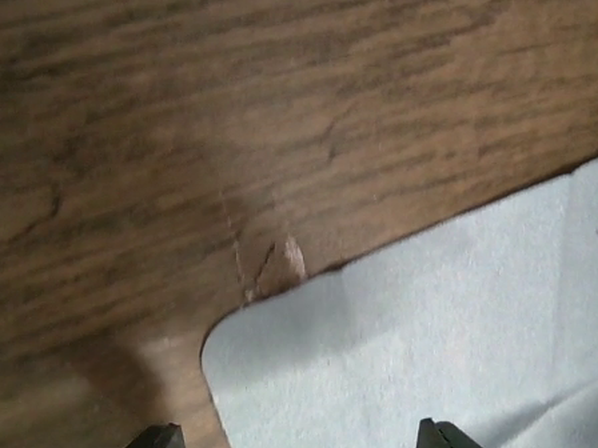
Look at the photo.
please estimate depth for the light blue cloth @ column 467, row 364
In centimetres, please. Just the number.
12.8
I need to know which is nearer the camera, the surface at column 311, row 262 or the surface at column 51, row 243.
surface at column 51, row 243
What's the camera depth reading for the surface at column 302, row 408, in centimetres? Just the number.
11.1
